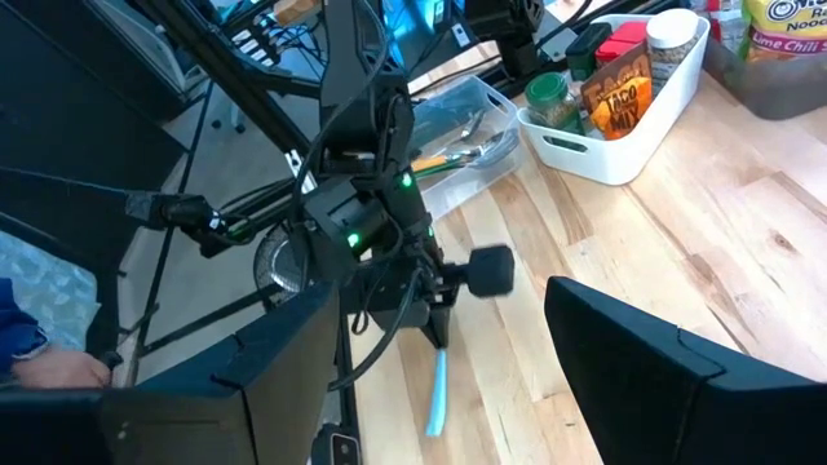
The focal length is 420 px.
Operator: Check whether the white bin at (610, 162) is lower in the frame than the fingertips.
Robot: Nope
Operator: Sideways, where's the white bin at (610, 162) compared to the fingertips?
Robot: Right 8.0 in
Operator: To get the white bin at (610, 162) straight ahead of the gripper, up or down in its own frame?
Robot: Down
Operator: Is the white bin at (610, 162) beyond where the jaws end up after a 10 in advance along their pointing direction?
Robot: Yep
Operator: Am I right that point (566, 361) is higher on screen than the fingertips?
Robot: Nope
